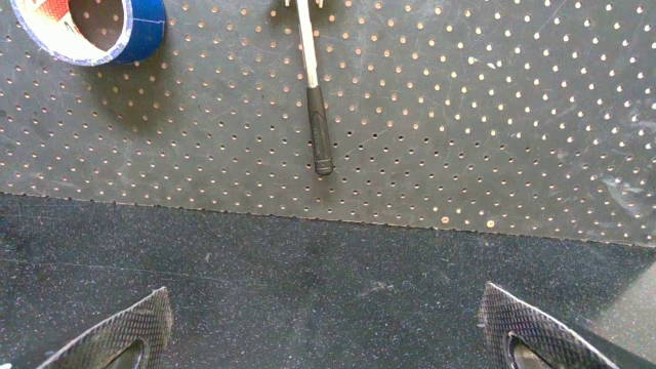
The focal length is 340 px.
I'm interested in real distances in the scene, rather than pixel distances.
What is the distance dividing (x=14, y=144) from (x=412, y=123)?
417 millimetres

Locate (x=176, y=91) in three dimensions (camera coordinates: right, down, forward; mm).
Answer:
(-143, -92, 321)

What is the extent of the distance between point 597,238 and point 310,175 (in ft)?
1.085

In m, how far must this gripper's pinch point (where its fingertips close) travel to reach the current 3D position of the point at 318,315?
0.186

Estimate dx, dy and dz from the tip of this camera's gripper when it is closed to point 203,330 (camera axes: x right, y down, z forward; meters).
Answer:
(-0.092, 0.077, 0.151)

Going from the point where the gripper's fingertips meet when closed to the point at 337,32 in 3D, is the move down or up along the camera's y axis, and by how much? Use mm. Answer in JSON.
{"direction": "up", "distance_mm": 166}

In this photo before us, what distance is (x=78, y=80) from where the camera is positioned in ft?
1.057

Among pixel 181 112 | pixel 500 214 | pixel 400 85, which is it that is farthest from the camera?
pixel 500 214

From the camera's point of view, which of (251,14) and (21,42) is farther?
(21,42)

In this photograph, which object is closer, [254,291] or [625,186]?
[254,291]

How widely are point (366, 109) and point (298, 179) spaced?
0.335 ft

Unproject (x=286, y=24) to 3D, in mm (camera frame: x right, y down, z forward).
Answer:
(-34, -142, 290)

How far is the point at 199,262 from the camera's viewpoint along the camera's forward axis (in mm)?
311

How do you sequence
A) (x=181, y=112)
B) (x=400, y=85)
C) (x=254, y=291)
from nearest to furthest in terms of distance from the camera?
(x=254, y=291)
(x=400, y=85)
(x=181, y=112)

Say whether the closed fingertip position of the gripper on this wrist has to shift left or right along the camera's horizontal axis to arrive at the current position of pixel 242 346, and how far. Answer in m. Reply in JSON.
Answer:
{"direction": "left", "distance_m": 0.061}

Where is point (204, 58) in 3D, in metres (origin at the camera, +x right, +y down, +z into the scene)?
(-0.111, -0.118, 0.306)

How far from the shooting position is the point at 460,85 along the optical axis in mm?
306

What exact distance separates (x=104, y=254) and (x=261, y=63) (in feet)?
0.756

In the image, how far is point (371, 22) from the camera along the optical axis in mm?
286

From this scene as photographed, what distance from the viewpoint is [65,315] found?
0.833 ft

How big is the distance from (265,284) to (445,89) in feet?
0.785

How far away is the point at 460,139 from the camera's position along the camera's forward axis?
33.0 centimetres

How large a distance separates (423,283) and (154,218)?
0.938 feet

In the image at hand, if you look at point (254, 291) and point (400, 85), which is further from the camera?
point (400, 85)

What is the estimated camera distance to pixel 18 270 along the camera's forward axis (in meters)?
0.288

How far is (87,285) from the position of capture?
27.9 centimetres

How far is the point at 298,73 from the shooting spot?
1.012 feet
